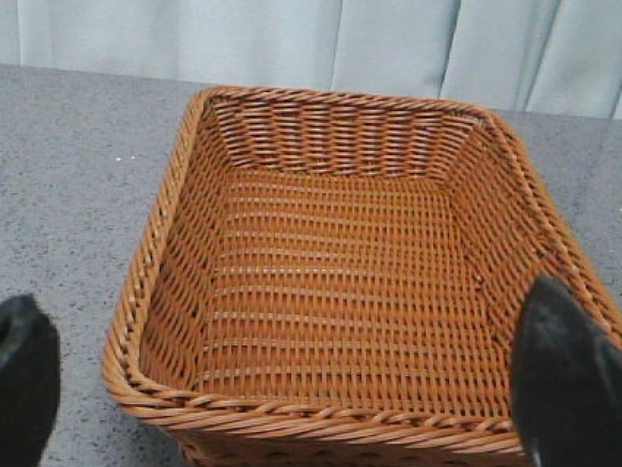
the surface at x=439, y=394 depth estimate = 0.378 m
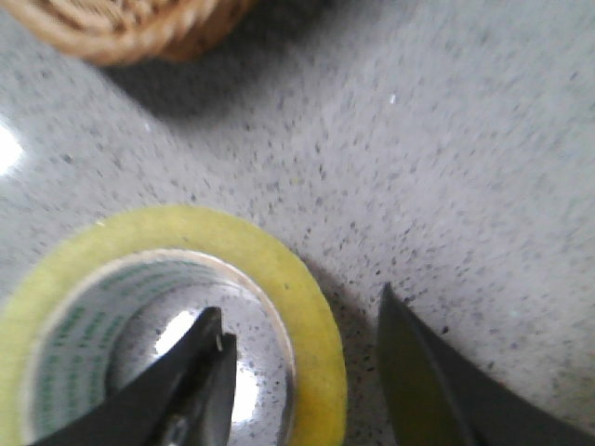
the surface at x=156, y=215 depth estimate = 0.148 m
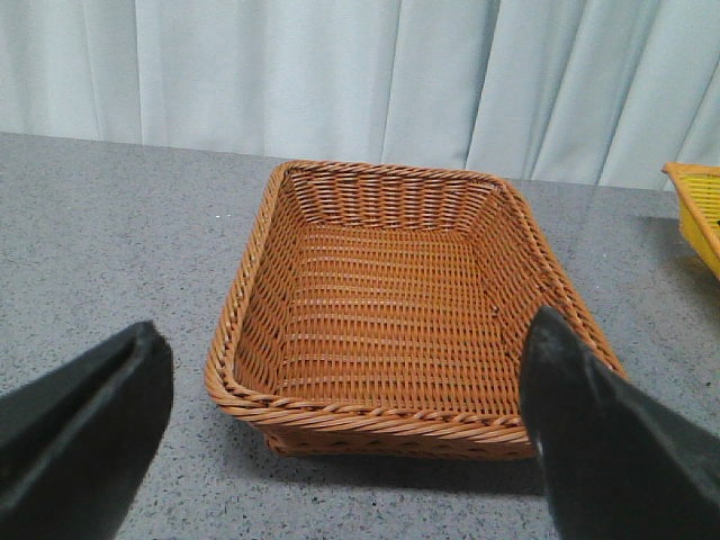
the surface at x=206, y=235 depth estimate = 0.544 m
